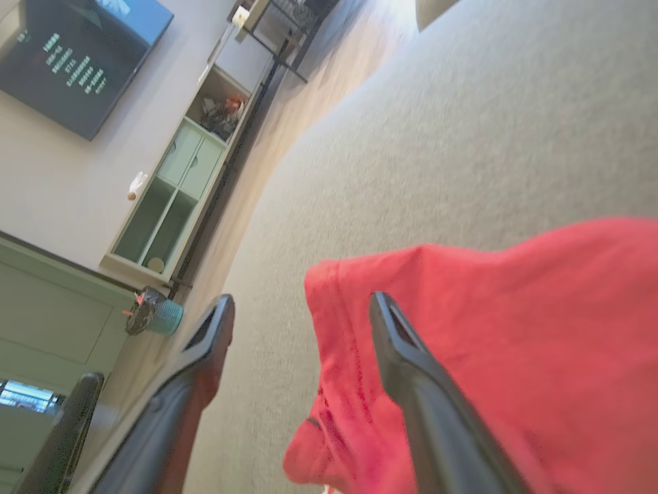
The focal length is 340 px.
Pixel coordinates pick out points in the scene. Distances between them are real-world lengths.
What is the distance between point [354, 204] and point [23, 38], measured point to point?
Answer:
2.74m
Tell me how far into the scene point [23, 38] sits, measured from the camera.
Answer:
1.89m
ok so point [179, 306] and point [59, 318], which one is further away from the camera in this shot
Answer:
Point [59, 318]
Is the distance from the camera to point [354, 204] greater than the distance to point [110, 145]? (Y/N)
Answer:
N
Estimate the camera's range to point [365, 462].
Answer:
0.12m
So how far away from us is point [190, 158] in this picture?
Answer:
2.14m
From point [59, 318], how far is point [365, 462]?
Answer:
3.04m
